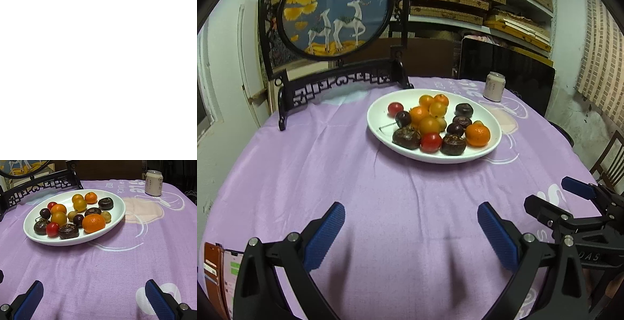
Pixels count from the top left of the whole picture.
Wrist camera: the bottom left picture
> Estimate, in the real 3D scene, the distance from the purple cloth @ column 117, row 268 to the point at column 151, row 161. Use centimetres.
103.0cm
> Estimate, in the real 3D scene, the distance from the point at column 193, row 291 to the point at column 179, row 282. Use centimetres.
3.1cm
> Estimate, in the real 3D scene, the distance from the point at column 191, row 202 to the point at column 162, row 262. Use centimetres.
33.3cm
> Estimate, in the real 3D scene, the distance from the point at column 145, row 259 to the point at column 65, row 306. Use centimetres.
15.0cm
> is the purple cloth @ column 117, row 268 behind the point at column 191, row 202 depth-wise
No
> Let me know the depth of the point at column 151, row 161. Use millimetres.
815mm
